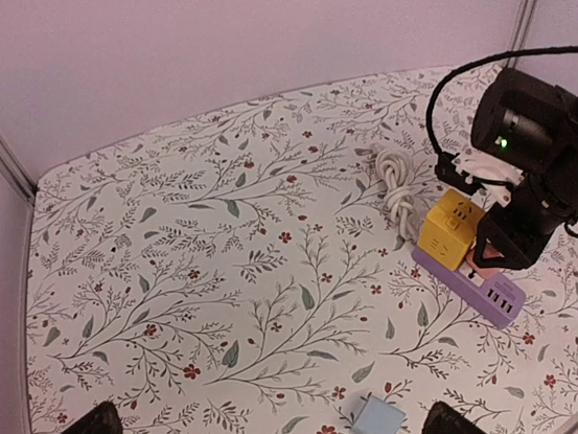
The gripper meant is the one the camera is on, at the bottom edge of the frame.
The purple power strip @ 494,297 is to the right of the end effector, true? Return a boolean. true
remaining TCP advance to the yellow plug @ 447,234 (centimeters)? 26.3 centimeters
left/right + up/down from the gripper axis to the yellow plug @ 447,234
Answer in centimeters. right: 18.8 centimeters; down: 5.1 centimeters
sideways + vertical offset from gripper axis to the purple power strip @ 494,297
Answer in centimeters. right: 26.3 centimeters; down: 12.2 centimeters
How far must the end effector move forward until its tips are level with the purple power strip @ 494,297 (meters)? 0.243 meters
